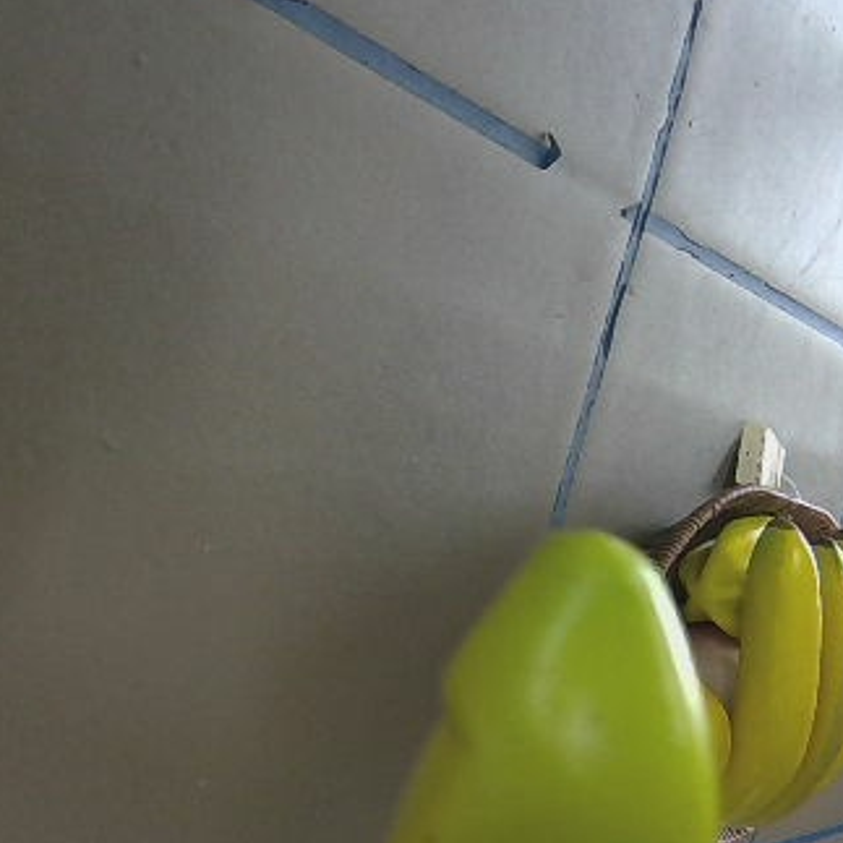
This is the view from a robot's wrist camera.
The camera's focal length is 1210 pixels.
Let's figure out how wide the banana at pixel (779, 635) is.
0.041 metres
Give the true size of the banana at pixel (779, 635) along its longest axis.
0.160 metres
Estimate the distance between the camera and the banana at pixel (779, 635).
0.646 metres
